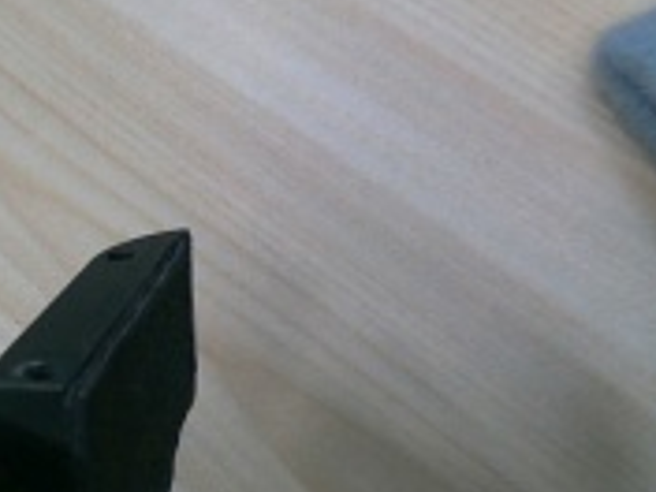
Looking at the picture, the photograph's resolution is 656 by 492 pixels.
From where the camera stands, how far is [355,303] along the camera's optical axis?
0.130 m

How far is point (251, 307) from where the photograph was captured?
13.2 centimetres

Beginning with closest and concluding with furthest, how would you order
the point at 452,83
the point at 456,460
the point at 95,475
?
the point at 95,475 < the point at 456,460 < the point at 452,83

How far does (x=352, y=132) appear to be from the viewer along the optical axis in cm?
14.2

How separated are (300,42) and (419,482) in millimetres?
81

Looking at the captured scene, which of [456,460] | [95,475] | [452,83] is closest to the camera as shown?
[95,475]

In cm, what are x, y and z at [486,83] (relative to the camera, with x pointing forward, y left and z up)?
(14.3, -2.8, 2.9)

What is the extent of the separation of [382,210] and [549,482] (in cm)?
5.0

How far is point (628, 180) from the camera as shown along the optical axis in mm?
133

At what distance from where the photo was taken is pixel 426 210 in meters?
0.135

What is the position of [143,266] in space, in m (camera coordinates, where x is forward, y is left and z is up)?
(0.087, 0.019, -0.002)

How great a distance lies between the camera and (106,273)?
0.086 meters

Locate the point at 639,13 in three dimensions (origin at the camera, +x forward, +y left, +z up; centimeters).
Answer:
(14.5, -5.7, 4.3)

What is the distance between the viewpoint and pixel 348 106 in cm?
14.4

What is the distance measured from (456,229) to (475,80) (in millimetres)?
29

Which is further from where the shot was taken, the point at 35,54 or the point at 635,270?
the point at 35,54

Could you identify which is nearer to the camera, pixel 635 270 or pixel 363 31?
pixel 635 270

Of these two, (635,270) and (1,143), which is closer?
(635,270)

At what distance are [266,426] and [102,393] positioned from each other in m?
0.059

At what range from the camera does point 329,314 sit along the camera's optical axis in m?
0.130

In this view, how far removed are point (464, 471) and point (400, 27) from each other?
0.260 ft

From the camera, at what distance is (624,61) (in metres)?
0.129

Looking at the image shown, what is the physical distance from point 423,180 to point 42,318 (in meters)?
0.076
